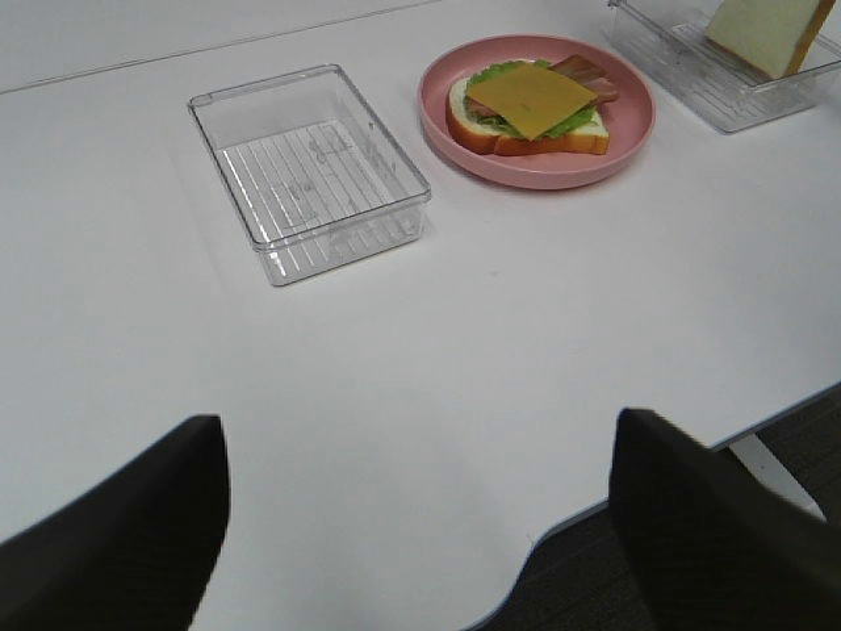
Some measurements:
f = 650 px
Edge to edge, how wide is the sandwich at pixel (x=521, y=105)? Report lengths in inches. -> 5.3 in
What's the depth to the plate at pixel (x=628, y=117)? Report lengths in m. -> 0.586 m
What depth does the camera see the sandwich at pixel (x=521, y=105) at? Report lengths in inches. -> 22.0 in
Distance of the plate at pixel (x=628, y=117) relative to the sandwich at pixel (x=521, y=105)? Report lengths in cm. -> 10.4 cm
